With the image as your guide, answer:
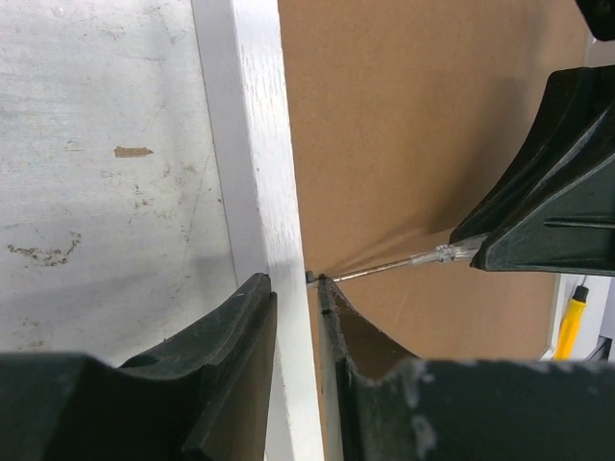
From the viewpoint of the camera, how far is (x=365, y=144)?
0.191 meters

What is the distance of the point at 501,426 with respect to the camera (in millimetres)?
30

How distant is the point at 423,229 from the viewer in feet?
0.765

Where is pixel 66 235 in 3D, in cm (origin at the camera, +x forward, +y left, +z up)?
(13.2, 7.7, -0.2)

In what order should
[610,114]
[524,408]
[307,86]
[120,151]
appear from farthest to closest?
[610,114] → [307,86] → [120,151] → [524,408]

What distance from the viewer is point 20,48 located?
11.5cm

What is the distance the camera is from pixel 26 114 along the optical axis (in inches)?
4.68

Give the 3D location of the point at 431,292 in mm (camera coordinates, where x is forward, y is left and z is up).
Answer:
(252, -76, -38)

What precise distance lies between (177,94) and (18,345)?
97 mm

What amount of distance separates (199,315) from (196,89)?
0.289 feet

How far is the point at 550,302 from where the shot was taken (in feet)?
1.314

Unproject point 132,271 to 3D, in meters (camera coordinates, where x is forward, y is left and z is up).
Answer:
(0.148, 0.063, -0.015)

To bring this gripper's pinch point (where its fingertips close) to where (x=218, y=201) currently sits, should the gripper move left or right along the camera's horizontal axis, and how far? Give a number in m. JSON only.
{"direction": "left", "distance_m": 0.030}

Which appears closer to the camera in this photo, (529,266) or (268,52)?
(268,52)

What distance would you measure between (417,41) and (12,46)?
166 millimetres

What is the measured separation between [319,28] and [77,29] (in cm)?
8.7

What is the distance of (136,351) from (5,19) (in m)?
0.113

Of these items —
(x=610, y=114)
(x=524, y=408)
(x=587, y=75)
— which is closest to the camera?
(x=524, y=408)

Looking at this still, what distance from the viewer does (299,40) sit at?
16.1 cm

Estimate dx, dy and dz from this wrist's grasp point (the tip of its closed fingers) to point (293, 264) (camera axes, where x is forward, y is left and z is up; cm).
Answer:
(1.7, 0.1, 0.5)

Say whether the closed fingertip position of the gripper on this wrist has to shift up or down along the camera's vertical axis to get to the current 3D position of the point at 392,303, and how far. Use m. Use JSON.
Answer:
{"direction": "down", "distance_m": 0.022}

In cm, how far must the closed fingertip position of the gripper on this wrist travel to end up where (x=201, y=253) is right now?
4.2

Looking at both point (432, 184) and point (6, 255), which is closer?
point (6, 255)

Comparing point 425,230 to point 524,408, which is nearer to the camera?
point 524,408

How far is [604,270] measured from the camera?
0.201 m

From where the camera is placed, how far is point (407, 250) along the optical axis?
8.96 inches

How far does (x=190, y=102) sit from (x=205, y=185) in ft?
0.101
